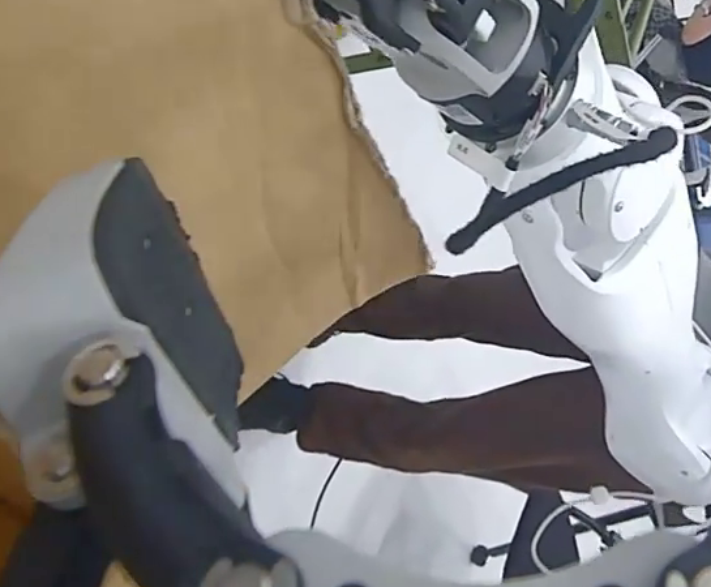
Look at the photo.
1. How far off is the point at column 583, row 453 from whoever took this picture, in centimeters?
85.4
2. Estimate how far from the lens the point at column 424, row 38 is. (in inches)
7.7
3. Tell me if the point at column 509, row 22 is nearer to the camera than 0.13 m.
nope
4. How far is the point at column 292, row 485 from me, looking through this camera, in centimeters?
162.7
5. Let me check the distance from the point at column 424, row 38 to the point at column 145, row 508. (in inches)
6.5
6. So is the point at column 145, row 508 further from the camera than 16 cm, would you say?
nope
